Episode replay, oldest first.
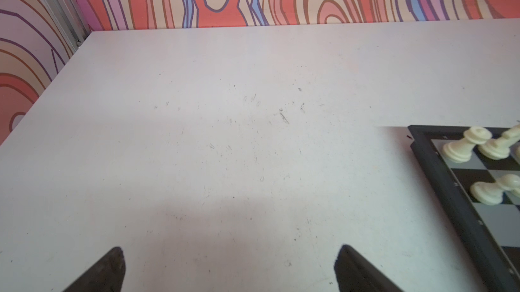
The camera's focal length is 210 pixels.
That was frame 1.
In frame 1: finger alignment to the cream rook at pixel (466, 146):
0.185m to the right, 0.010m up
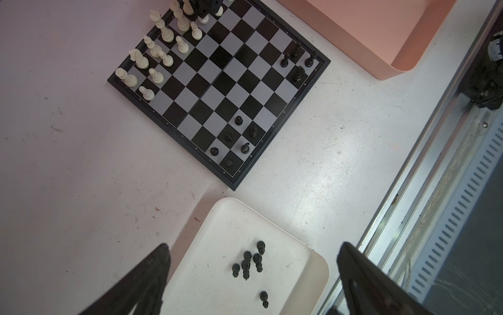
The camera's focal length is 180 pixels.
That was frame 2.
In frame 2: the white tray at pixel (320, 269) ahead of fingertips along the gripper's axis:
0.097m
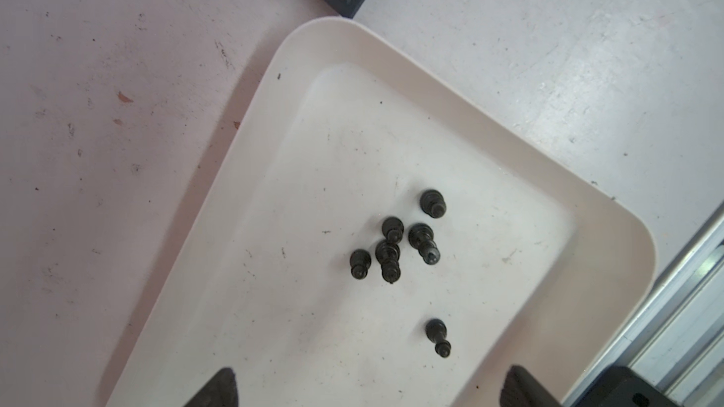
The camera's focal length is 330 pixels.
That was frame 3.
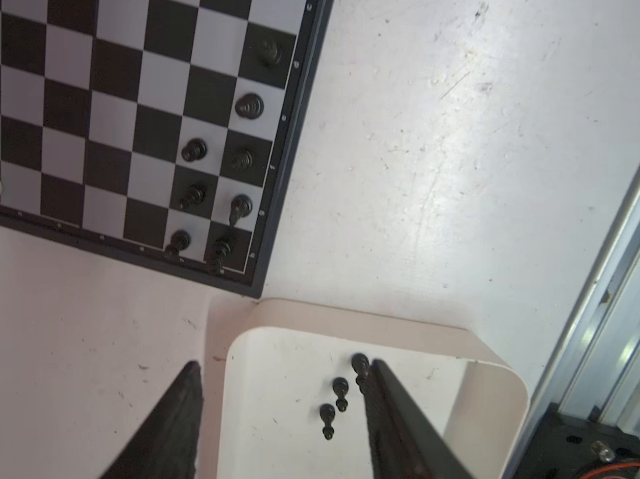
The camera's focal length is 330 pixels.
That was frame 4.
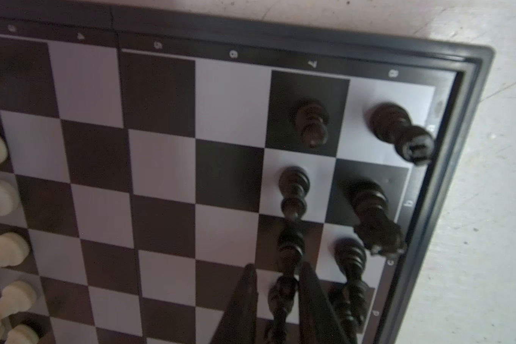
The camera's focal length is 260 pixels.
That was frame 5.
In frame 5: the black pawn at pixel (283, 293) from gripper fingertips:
0.016m
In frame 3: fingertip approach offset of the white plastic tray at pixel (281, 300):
0.087m
